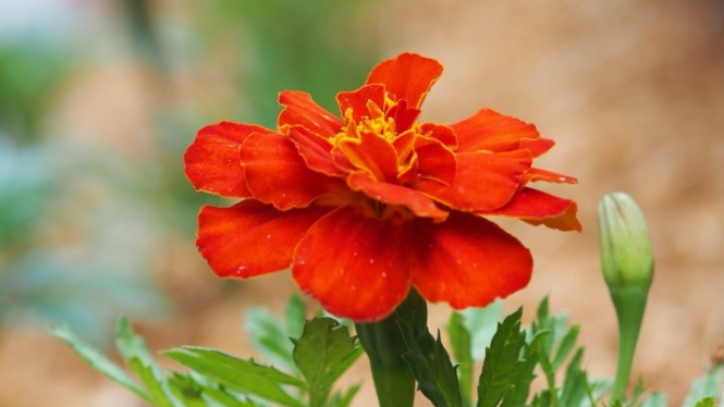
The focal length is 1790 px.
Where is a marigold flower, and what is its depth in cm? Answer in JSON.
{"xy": [376, 197], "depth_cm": 21.0}
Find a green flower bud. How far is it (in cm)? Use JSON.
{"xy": [624, 274], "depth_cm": 24.2}
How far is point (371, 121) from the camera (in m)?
0.23
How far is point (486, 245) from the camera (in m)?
0.22
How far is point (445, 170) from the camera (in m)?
0.22
